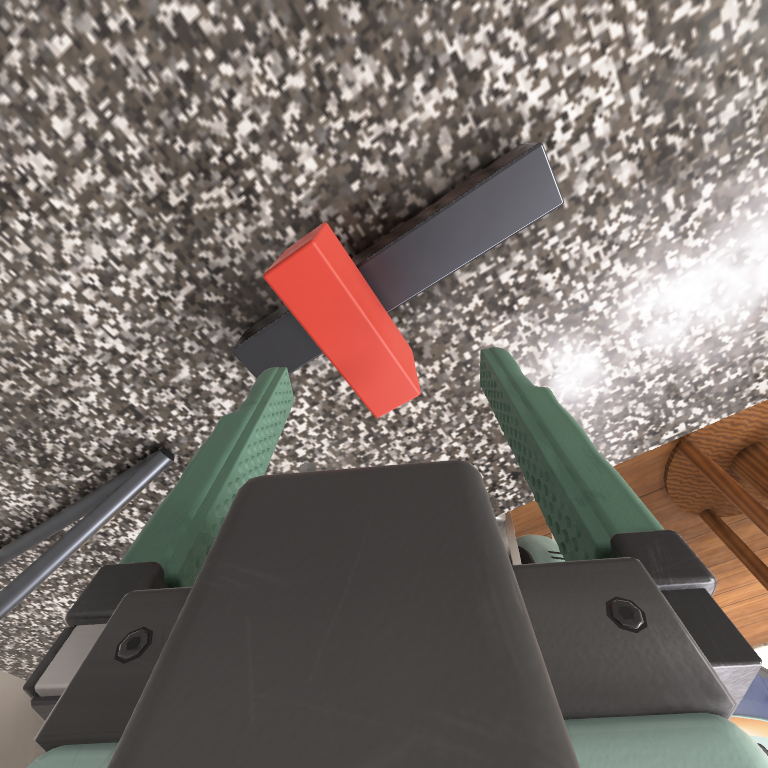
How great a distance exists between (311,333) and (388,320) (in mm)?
59

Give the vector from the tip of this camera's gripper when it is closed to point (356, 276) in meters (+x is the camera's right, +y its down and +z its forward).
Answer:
(-0.015, -0.056, 0.048)

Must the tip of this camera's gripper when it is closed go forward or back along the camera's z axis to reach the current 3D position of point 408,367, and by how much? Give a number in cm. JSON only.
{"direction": "forward", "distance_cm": 4.8}

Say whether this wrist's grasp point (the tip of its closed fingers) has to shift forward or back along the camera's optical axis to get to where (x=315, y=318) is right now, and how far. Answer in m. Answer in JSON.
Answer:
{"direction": "forward", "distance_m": 0.020}

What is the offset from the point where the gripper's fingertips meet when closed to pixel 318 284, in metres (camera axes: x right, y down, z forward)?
(-0.030, -0.042, 0.012)

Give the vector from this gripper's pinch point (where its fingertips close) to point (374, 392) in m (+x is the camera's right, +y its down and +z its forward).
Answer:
(-0.005, 0.008, 0.042)

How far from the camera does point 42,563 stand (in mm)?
290

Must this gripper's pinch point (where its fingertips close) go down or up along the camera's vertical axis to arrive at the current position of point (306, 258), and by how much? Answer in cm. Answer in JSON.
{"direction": "up", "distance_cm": 5.2}

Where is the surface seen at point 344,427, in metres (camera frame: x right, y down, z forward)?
(-0.034, 0.037, 0.335)

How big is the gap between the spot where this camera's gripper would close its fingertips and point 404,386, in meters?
0.042

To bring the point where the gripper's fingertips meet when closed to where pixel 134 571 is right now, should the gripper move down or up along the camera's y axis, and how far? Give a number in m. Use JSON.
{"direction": "down", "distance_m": 0.040}

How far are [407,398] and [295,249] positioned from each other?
0.307ft

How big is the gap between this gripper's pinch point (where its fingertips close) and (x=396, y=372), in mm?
37

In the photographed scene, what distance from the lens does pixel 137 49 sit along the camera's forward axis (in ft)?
0.683

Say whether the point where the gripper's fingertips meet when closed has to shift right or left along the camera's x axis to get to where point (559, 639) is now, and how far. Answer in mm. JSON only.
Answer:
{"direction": "right", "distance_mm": 22}

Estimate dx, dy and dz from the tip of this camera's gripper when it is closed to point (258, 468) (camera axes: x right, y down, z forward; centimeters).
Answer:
(-3.9, 3.0, -4.6)

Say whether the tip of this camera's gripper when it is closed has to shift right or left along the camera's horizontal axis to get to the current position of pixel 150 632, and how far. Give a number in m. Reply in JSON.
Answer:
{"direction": "left", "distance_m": 0.034}

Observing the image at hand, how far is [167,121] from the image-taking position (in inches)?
8.83

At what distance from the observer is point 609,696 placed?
44 millimetres

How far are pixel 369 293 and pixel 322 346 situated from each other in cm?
4.9
